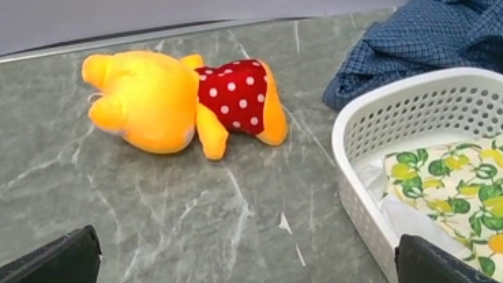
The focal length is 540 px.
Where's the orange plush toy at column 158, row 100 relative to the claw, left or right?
left
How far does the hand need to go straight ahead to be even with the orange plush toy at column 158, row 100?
0.293 metres
